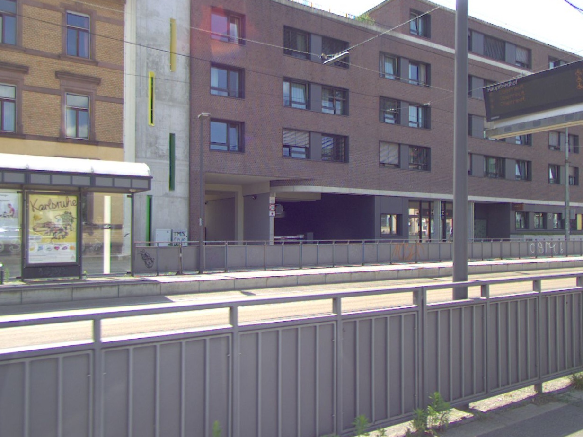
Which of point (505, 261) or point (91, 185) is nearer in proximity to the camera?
point (91, 185)

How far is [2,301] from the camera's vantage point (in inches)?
370

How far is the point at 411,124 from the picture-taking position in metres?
33.2

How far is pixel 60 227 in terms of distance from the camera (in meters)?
12.0

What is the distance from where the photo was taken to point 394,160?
3251 centimetres

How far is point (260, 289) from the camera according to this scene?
12192mm

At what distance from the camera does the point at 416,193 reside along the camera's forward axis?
3326cm

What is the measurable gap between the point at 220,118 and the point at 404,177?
1397 cm

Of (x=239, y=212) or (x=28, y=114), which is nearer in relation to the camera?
(x=28, y=114)

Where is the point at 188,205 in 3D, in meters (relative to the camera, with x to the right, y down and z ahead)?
(-5.39, -0.67, 24.10)

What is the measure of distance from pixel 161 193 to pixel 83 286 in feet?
45.0

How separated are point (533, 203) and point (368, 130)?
1944cm

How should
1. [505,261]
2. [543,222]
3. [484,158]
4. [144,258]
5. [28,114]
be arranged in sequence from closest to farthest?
[144,258]
[505,261]
[28,114]
[484,158]
[543,222]

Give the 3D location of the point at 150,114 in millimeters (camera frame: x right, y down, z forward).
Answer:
(-7169, -5101, 23411)

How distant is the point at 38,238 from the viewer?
11.7 metres

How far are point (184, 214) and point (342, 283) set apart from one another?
42.8 ft

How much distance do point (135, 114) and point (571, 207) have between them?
40.6m

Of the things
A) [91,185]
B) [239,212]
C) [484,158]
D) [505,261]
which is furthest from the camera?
[484,158]

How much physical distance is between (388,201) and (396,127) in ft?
16.2

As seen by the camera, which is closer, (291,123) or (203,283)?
(203,283)

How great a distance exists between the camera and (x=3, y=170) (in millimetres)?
9835

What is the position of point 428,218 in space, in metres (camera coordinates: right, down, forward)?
(10.73, 0.02, 37.16)

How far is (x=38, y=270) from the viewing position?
11726 millimetres
